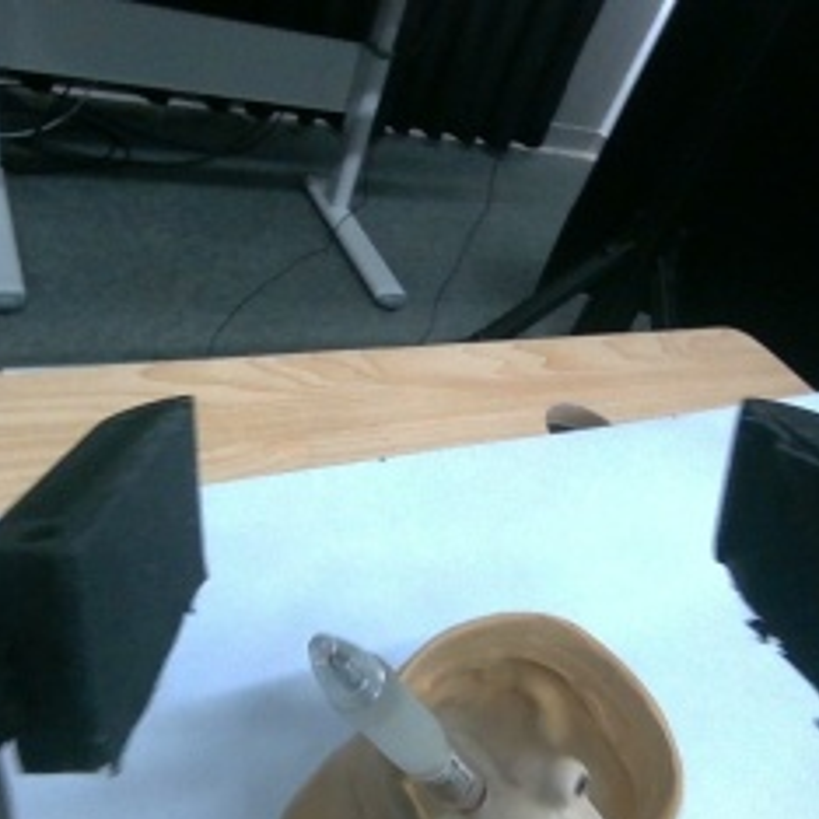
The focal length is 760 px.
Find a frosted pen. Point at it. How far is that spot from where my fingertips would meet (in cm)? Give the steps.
Where the fingertips would meet: pixel (456, 471), depth: about 11.4 cm
Frosted pen: pixel (369, 694), depth: about 12.2 cm
Ahead = object depth - fingertip depth = 12.2 - 11.4 = 0.8 cm
Right of the fingertips: about -1.3 cm
Down from the fingertips: about 3.6 cm
Total distance = sqrt(ahead^2 + right^2 + down^2) = sqrt(0.8^2 + (-1.3)^2 + 3.6^2) = 3.9 cm
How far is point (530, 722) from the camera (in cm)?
21.5
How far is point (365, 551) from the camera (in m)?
0.30
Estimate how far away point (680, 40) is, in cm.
124.8
